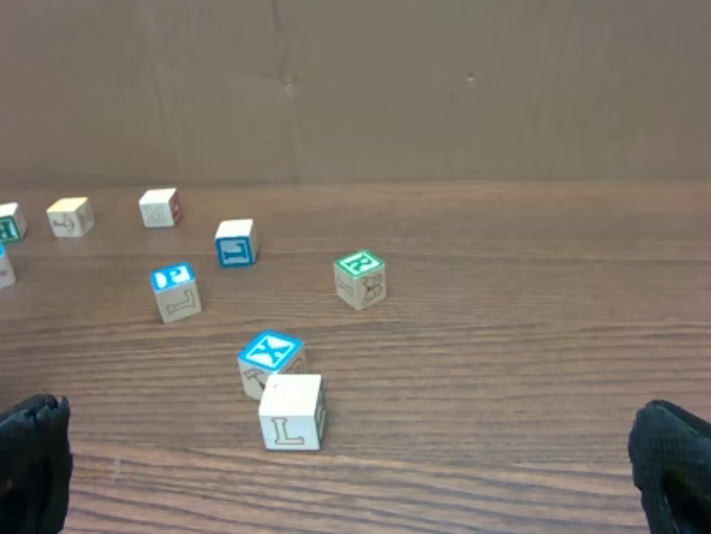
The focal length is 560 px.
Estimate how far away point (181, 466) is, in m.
0.30
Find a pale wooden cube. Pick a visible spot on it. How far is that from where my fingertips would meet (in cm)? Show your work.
Where the fingertips would meet: at (365, 427), depth: about 9.5 cm
Pale wooden cube: at (292, 404), depth: about 29.9 cm
Ahead = object depth - fingertip depth = 29.9 - 9.5 = 20.4 cm
Right of the fingertips: about -3.9 cm
Down from the fingertips: about 6.3 cm
Total distance = sqrt(ahead^2 + right^2 + down^2) = sqrt(20.4^2 + (-3.9)^2 + 6.3^2) = 21.7 cm
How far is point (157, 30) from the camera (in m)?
0.59
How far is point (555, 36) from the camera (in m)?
0.54
